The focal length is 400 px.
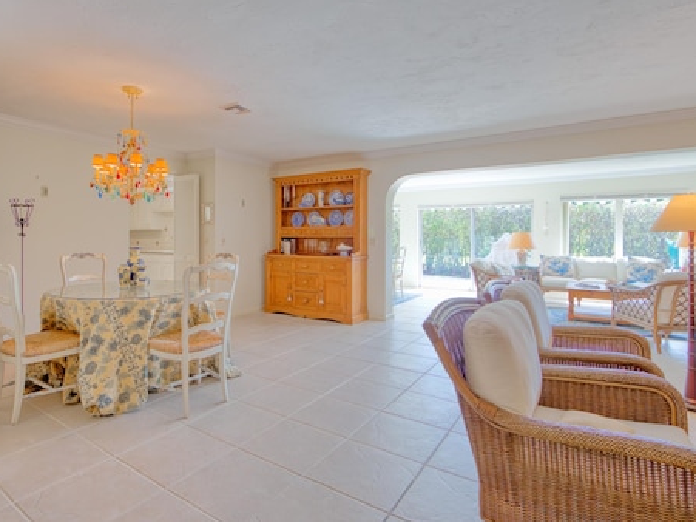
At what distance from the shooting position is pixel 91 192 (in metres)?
4.40

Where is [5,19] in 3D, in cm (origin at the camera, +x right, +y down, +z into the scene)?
(-186, -131, 190)

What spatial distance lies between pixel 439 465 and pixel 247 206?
4.64 meters

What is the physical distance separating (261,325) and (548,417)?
405cm

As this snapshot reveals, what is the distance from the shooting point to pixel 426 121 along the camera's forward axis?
4.21 metres

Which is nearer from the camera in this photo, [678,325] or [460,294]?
[678,325]

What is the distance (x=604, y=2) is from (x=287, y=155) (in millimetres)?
4308

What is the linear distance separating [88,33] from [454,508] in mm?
3102

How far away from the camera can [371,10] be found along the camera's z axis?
206 cm

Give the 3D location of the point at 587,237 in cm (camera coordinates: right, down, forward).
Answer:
(437, -48, 813)

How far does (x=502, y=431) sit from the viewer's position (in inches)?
57.6

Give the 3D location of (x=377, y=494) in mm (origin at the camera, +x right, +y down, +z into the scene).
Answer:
(117, 1075, 1972)

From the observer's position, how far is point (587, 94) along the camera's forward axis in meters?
3.54

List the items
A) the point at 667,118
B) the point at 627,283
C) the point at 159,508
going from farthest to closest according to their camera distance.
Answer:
the point at 627,283
the point at 667,118
the point at 159,508

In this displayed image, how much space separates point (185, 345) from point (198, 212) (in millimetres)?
3251

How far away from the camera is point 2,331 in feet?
8.06

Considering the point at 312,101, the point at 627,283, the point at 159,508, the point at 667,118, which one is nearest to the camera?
the point at 159,508

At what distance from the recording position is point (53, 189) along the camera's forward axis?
13.2 feet

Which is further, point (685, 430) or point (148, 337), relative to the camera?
point (148, 337)

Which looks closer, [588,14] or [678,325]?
[588,14]

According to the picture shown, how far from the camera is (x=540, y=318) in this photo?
2.41m

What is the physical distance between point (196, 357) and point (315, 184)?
407 cm

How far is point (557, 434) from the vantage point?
1368 mm
